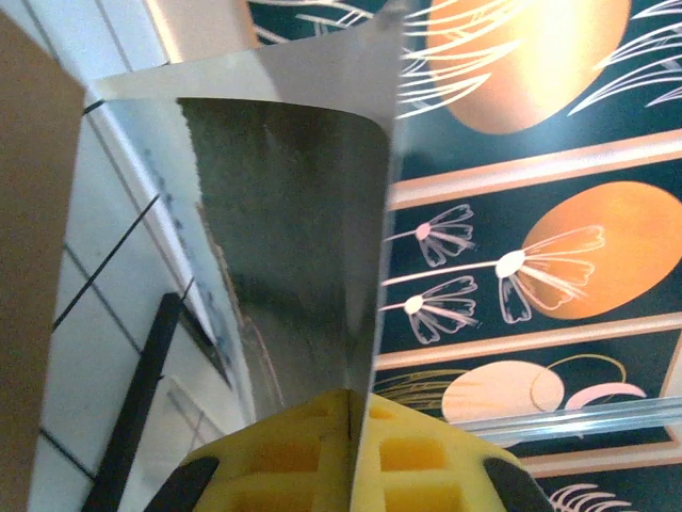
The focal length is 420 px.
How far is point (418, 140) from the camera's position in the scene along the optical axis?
562 mm

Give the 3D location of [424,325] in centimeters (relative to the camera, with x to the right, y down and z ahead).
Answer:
(15.5, 12.2, 76.2)

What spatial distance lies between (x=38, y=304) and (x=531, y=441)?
3.123 feet

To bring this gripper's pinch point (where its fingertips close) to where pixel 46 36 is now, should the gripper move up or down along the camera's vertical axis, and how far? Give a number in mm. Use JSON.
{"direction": "up", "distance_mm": 198}

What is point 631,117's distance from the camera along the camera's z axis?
0.54m

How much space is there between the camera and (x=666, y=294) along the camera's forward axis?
2.341 ft

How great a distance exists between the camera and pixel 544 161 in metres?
0.58

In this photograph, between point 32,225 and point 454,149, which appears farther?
point 454,149

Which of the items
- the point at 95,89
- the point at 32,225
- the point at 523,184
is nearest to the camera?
the point at 32,225

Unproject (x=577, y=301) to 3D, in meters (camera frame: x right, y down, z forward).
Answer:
(0.412, 0.074, 0.724)

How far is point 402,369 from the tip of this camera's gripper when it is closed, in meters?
0.77

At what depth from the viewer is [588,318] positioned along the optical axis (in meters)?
0.75

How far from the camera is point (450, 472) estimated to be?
61 mm

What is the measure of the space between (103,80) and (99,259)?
160 mm

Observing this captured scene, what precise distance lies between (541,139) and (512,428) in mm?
644

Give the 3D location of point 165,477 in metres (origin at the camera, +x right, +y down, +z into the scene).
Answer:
(-0.150, 0.190, 0.362)

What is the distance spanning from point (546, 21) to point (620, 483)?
83.4cm

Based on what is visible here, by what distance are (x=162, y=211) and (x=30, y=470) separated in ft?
0.84

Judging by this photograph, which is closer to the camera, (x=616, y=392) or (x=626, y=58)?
(x=626, y=58)

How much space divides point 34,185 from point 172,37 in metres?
0.30

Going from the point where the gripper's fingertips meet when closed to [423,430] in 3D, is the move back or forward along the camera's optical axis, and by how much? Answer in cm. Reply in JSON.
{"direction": "back", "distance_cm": 2.1}

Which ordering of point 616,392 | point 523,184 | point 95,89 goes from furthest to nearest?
1. point 616,392
2. point 523,184
3. point 95,89

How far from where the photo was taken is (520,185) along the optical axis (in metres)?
0.60

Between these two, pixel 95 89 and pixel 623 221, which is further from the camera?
pixel 623 221

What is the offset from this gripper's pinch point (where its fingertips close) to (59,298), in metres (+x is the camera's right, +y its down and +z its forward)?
(-0.190, -0.007, 0.188)

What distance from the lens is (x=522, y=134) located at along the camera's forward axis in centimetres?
55.6

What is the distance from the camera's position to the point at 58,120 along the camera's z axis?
307 mm
